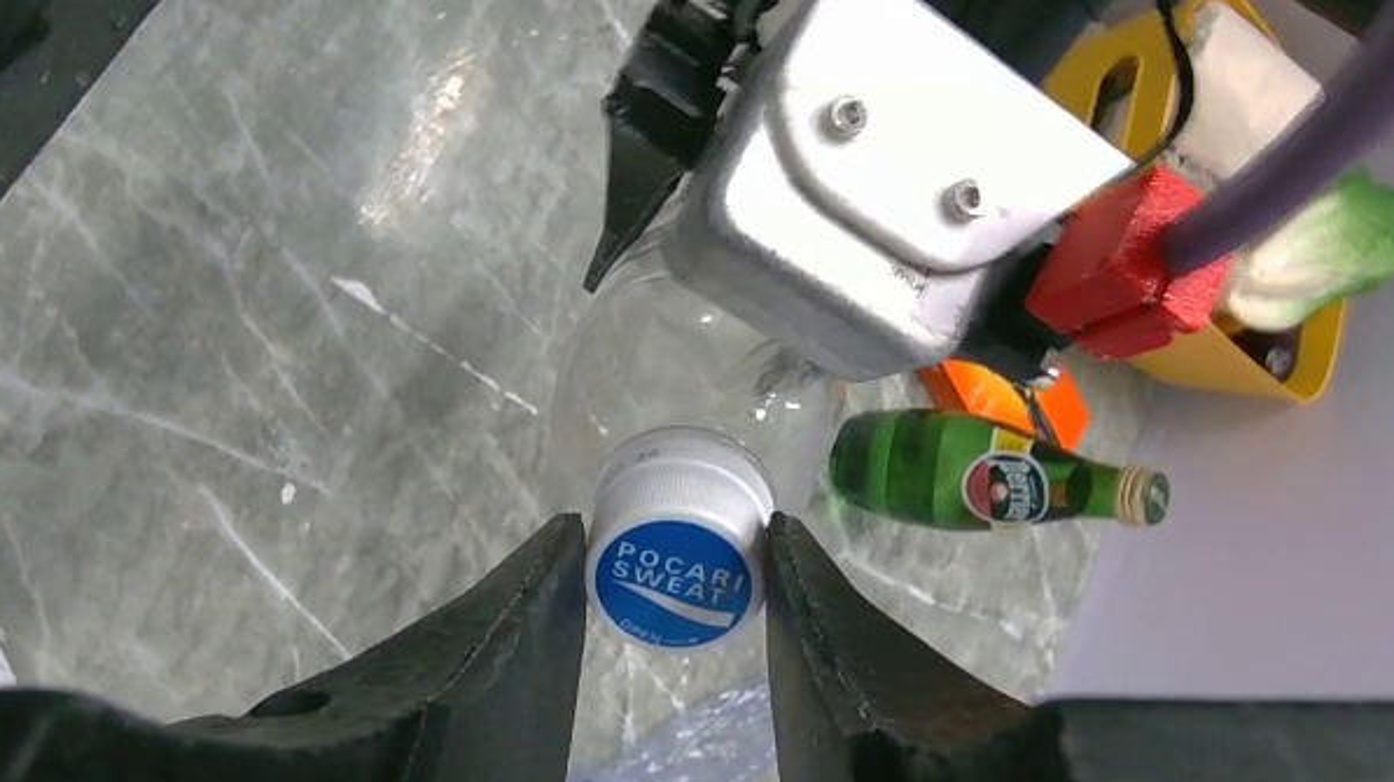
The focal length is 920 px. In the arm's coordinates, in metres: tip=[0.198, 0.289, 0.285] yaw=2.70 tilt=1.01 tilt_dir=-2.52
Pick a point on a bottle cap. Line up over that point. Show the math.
Bottle cap: at (680, 493)
Where the gripper would land: (673, 538)
Offset right in the picture: about -0.005 m
Offset up in the picture: about 0.009 m
Picture right, in the arm's axes = (cos(yaw), sin(yaw)) = (cos(2.70), sin(2.70)) = (-0.904, 0.427)
Picture up, in the arm's axes = (-sin(yaw), cos(yaw)) = (-0.427, -0.904)
Move = offset right * picture right + offset up * picture up = -0.005 * (-0.904, 0.427) + 0.009 * (-0.427, -0.904) = (0.001, -0.010) m
Goal = tip + move = (0.198, 0.289) + (0.001, -0.010) = (0.199, 0.279) m
Length of the move = sqrt(0.001^2 + (-0.010)^2) = 0.010 m
Lined up before the move (within 0.02 m)? 0.010 < 0.02, so yes
